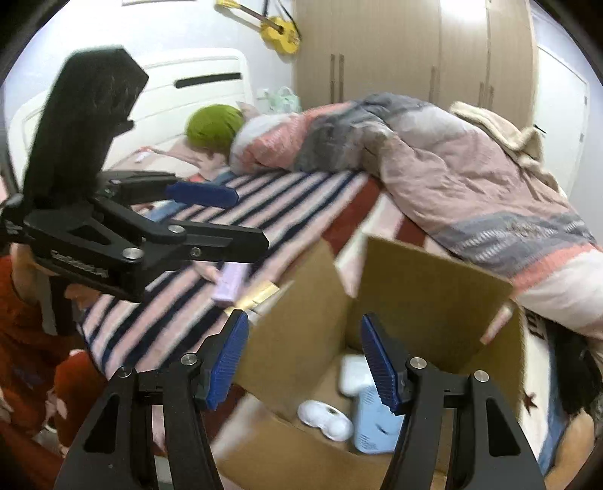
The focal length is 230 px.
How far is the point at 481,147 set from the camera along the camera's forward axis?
18.55 inches

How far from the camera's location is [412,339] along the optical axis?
0.22 m

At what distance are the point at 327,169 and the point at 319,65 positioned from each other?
1.58 metres

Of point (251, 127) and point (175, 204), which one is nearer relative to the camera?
point (175, 204)

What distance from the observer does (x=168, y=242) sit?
95mm

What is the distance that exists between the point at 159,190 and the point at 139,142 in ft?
3.31

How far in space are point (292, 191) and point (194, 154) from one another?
43.0 centimetres

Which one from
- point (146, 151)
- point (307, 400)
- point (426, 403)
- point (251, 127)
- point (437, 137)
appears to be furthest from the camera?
point (146, 151)

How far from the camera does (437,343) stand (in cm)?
20.3

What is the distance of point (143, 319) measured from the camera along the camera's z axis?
0.33 meters

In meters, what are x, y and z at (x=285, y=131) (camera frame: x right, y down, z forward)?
(-0.046, -0.390, 0.645)

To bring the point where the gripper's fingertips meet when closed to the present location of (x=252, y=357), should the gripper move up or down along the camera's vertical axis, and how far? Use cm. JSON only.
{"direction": "down", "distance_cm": 2.9}

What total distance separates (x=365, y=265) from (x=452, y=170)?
52.9cm

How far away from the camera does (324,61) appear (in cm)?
147.3

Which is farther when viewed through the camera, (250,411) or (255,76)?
(255,76)

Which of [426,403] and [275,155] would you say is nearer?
[426,403]

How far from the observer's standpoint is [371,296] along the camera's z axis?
0.706 feet

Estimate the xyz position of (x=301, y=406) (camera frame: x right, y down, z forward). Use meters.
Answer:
(0.001, 0.157, 0.210)

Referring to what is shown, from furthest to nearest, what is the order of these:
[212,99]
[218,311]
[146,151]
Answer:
[212,99], [146,151], [218,311]

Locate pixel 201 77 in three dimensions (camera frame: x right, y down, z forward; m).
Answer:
(-0.552, -1.003, 0.913)

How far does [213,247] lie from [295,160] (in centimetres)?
68.4

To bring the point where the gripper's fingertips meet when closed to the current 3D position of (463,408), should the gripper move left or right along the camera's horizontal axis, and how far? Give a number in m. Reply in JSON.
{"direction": "right", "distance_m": 0.058}

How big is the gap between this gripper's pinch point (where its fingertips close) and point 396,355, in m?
0.06

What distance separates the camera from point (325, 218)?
547mm

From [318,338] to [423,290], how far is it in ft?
0.34

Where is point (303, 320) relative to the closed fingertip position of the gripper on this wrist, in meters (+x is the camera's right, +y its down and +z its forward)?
(0.002, 0.014, 0.050)

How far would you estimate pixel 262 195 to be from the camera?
64.0cm
